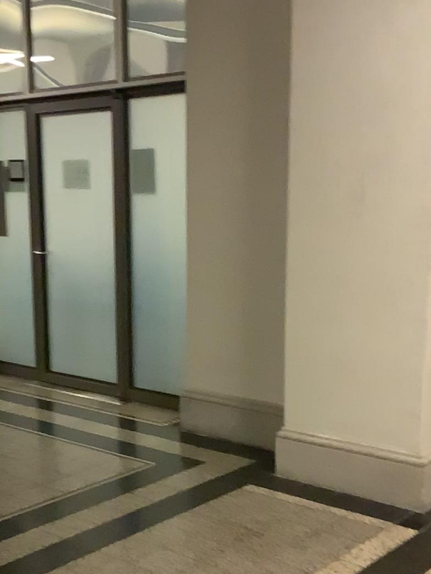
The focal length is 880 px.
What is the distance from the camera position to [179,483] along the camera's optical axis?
441 cm

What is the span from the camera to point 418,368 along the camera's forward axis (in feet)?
13.2

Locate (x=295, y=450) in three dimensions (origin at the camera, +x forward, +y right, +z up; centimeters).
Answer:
(454, 41, -85)

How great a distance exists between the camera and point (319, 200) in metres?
4.37

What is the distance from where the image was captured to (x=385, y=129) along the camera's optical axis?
412cm

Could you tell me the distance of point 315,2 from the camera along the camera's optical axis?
4.30 m

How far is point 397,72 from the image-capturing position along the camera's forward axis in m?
4.06

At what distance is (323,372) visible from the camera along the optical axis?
4.45 meters

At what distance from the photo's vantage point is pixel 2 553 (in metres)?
3.52

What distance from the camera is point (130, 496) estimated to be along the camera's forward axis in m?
4.22
